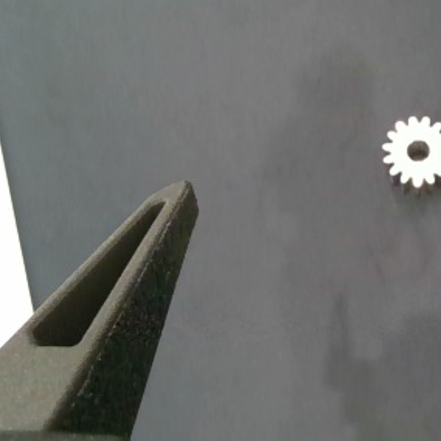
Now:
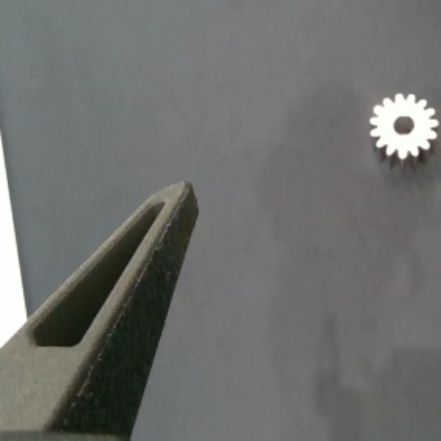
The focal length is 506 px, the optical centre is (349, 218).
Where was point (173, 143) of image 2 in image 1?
[177, 168]
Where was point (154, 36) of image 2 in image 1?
[153, 53]
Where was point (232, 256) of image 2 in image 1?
[242, 287]
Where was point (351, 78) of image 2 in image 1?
[361, 95]
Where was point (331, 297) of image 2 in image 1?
[345, 328]
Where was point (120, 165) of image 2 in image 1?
[124, 192]
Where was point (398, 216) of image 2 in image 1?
[413, 243]
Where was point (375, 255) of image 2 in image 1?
[389, 284]
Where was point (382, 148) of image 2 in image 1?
[396, 175]
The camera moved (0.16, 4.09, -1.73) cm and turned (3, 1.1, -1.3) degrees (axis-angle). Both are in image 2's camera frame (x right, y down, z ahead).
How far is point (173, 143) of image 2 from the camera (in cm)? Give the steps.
In image 1: (177, 168)
Lens distortion: small
With the camera's turn undone = (177, 168) rotated by (-3, -1.1, 1.3) degrees = (168, 190)
Disparity in y = 190 - 143 = 47 px
Pixels from centre = 190 - 218 = -28 px
Depth = (focal length * move down - pixels from centre * move ahead) / disparity = (506 * 4.09 - (-28) * (-1.73)) / 47 = (2069.54 - 48.44) / 47 = 2021.1 / 47 = 43.0 cm
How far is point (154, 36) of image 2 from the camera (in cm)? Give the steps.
In image 1: (153, 53)
Lens distortion: small
With the camera's turn undone = (153, 53) rotated by (-3, -1.1, 1.3) degrees = (148, 76)
Disparity in y = 76 - 36 = 40 px
Pixels from centre = 76 - 218 = -142 px
Depth = (focal length * move down - pixels from centre * move ahead) / disparity = (506 * 4.09 - (-142) * (-1.73)) / 40 = (2069.54 - 245.66) / 40 = 1823.88 / 40 = 45.6 cm
